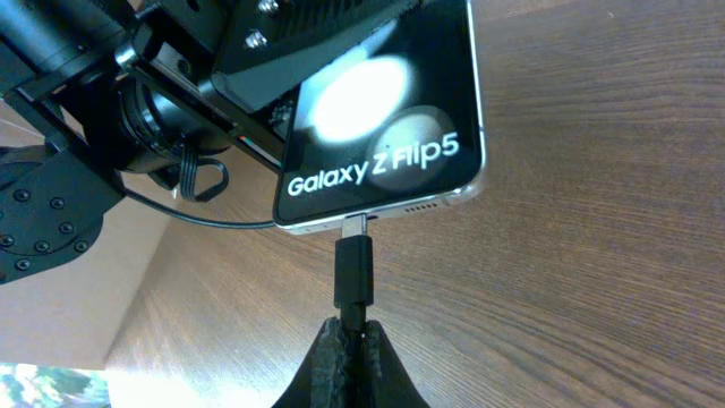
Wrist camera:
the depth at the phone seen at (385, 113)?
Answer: 11.5 centimeters
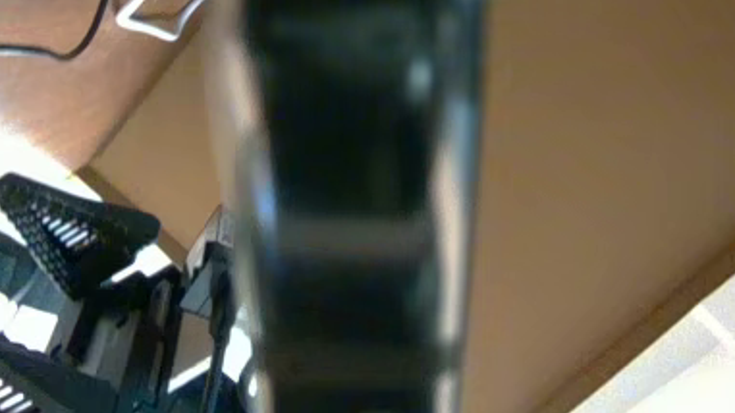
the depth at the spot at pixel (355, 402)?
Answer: 6.3 centimeters
